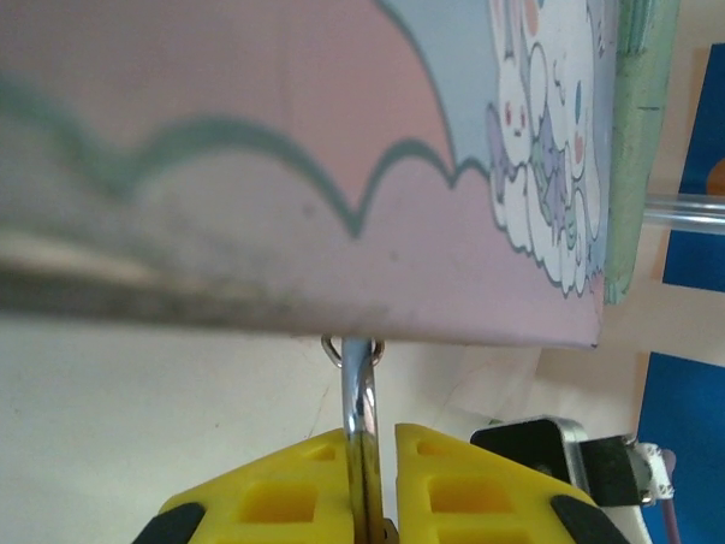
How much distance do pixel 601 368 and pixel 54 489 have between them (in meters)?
0.69

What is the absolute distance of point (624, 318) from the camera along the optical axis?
0.68 m

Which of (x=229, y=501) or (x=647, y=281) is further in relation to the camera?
(x=647, y=281)

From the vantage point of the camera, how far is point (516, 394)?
512 millimetres

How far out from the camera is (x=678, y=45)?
53.1cm

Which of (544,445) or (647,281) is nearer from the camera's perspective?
(544,445)

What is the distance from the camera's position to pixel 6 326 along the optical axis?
89 millimetres

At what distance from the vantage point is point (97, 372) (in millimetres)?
105

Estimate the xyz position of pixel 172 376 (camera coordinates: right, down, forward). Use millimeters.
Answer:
(-49, 27, 123)

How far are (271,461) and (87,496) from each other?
0.205 ft

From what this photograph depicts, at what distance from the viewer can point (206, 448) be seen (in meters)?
0.14

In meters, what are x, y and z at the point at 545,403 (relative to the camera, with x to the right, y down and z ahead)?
(0.256, 0.184, 0.655)

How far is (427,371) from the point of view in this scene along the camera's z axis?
0.903 ft

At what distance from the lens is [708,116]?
0.59 metres

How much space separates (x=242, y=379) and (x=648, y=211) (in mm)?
774

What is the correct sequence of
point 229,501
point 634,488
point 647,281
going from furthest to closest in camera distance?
point 647,281 → point 634,488 → point 229,501

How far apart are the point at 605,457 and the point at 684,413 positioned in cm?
54.5
